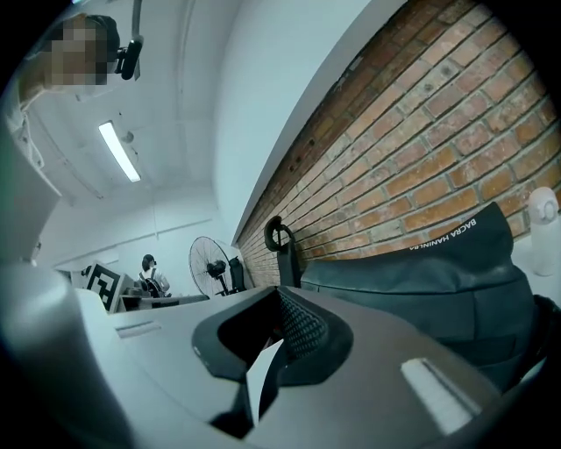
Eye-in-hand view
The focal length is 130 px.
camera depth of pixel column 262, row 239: 134.6 cm.
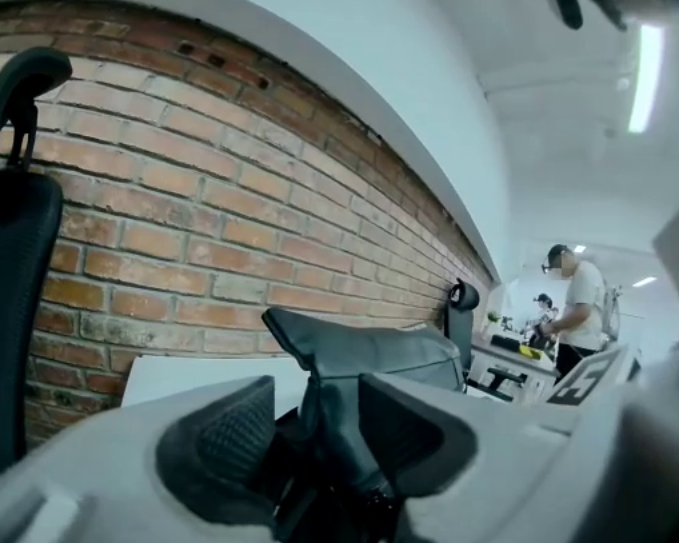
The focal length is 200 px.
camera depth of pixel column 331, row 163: 49.7 cm.
